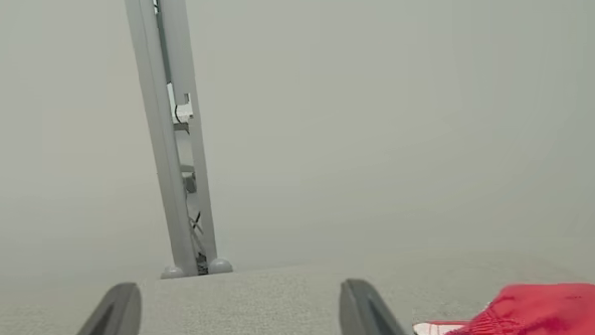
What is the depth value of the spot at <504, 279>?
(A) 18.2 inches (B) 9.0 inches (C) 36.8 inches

A

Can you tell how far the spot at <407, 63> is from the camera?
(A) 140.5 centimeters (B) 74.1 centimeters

B

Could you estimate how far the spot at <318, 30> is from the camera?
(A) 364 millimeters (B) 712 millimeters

B

